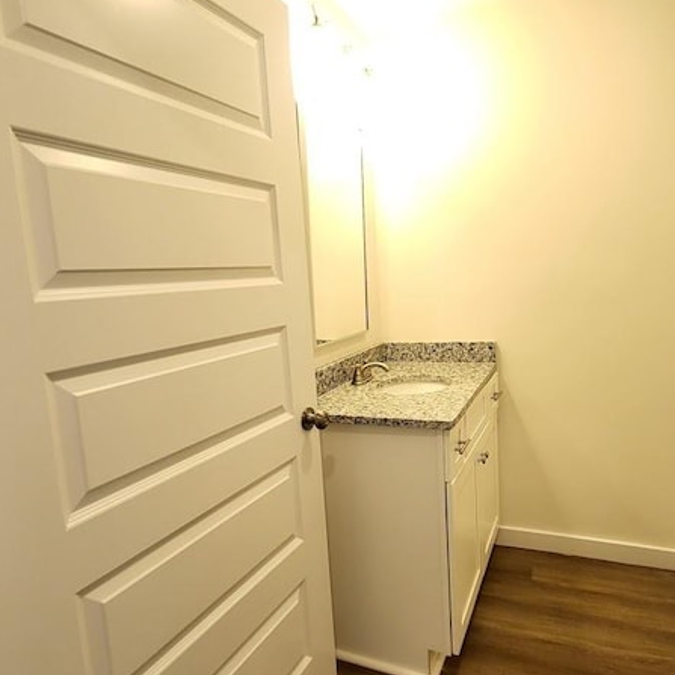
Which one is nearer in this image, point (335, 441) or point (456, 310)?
point (335, 441)

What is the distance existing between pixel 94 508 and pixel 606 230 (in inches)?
83.2

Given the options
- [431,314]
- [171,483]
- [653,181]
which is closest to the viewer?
[171,483]

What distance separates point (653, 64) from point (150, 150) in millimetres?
2038

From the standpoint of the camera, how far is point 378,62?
7.72 ft

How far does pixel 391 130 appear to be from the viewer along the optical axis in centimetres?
236

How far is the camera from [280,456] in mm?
1268

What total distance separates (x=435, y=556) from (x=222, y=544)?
0.76 m

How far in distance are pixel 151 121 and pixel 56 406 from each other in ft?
1.76

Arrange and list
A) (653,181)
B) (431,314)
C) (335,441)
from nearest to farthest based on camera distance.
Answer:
(335,441), (653,181), (431,314)

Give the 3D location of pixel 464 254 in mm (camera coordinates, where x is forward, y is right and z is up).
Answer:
(2287, 608, 395)

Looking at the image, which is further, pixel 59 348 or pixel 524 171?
pixel 524 171

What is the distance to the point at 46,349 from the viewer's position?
743 millimetres

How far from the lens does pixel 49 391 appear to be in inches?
29.6

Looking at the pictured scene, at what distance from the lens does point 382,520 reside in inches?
62.7

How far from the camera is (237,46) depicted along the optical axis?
3.68 feet

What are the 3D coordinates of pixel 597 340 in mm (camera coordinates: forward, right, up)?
(2108, 1154, -13)

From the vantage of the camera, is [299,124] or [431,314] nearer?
[299,124]

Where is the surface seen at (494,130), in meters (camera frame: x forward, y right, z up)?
(2.16, 0.71, 0.93)

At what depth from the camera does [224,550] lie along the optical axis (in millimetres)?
1077

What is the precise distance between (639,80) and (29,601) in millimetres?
2512

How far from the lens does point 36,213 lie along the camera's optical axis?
74 centimetres

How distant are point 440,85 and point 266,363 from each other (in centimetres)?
172
